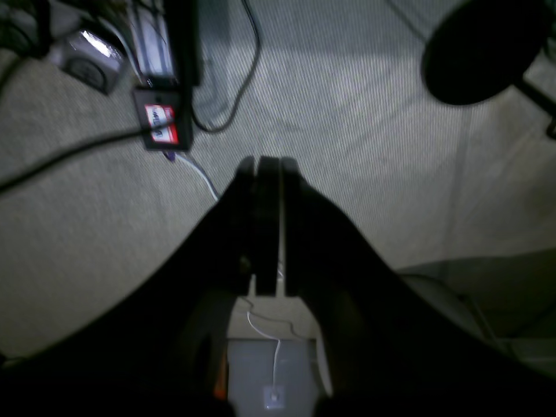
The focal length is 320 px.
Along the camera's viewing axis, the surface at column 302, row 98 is 12.3 in out.
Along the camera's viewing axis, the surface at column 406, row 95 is 12.3 in out.
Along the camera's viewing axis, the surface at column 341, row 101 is 12.4 in out.
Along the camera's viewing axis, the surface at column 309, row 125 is 13.1 in out.
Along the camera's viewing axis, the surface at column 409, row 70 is 11.7 in out.
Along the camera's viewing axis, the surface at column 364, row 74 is 11.8 in out.
